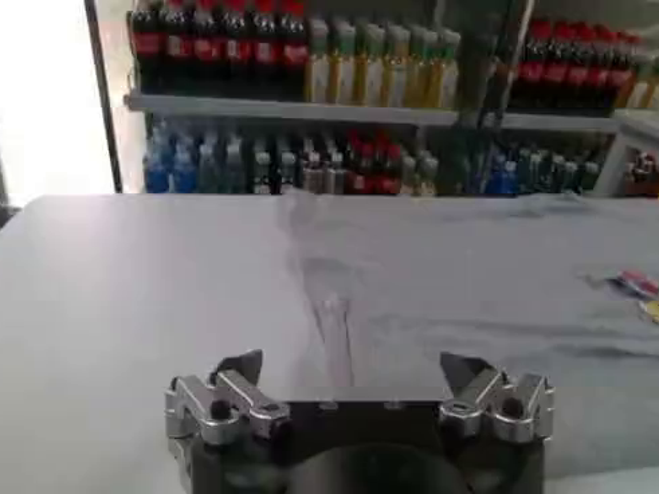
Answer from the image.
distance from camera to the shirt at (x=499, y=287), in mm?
385 mm.
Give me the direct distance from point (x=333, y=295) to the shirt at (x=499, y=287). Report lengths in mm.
148 mm.
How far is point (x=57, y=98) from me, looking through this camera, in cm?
164.6 cm.
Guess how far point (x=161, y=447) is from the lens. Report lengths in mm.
226 mm.
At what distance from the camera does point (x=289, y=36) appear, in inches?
43.6 in.
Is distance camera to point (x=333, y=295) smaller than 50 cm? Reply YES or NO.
YES.
